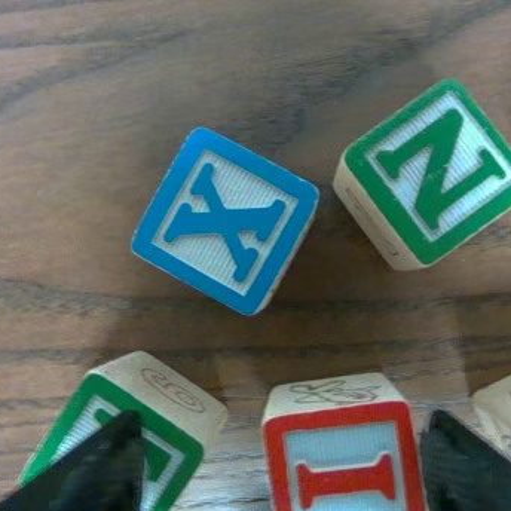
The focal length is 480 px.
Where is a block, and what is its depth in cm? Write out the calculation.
Location: (230, 213)
Opposite edges: (161, 185), (291, 257)
Size in pixels = sqrt((291 - 161)**2 + (257 - 185)**2) = 149 px
True size ~ 3.1 cm
Depth = focal length * true size / size in pixels = 480 * 3.1 / 149 = 10.0 cm
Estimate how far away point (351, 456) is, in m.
0.096
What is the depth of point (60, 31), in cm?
13.5
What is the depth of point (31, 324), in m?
0.132
